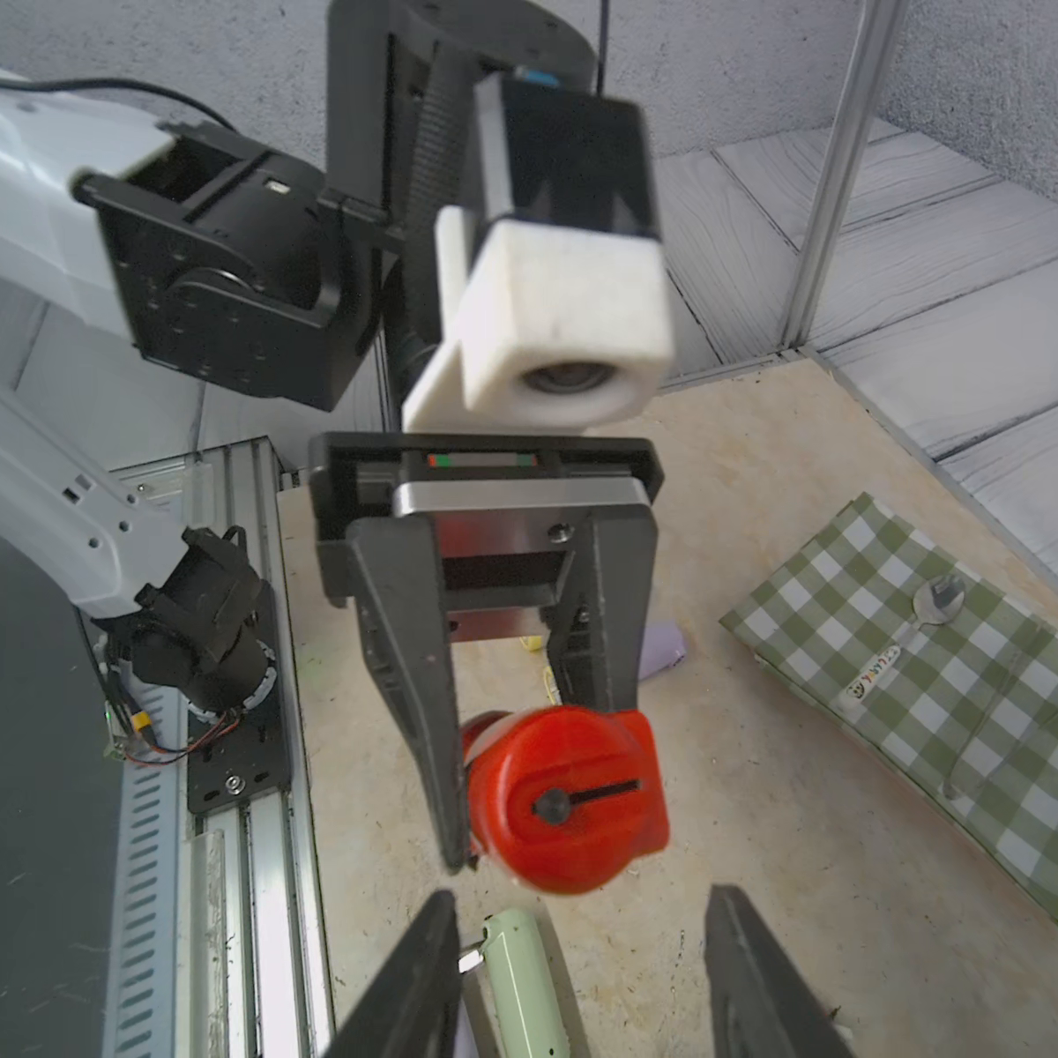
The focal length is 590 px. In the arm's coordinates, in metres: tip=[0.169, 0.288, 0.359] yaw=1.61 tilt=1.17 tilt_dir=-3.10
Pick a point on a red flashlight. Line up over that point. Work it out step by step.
Red flashlight: pixel (563, 797)
Where the gripper would land: (583, 1049)
Gap right in the picture: about -0.005 m
Gap up in the picture: about 0.019 m
Picture right, in the arm's axes = (cos(yaw), sin(yaw)) = (cos(1.61), sin(1.61)) = (-0.039, 0.999)
Picture up, in the arm's axes = (-sin(yaw), cos(yaw)) = (-0.999, -0.039)
Move = gap right * picture right + gap up * picture up = -0.005 * (-0.039, 0.999) + 0.019 * (-0.999, -0.039) = (-0.019, -0.006) m
New position = tip + move = (0.169, 0.288) + (-0.019, -0.006) = (0.150, 0.282) m
Length of the move = sqrt((-0.019)^2 + (-0.006)^2) = 0.01992 m
Lined up already (within 0.02 m)? 0.01992 < 0.02, so yes
